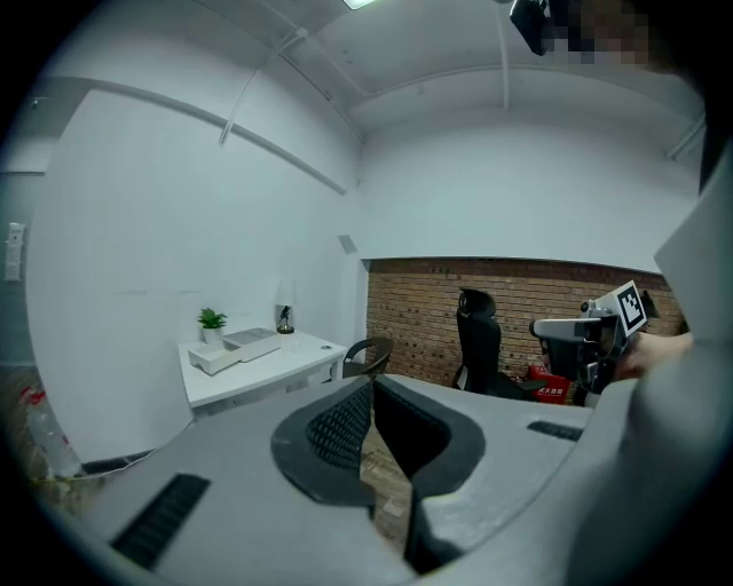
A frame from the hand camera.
**Locate the desk and estimate the distance from the camera (m).**
[265, 364], 0.69 meters

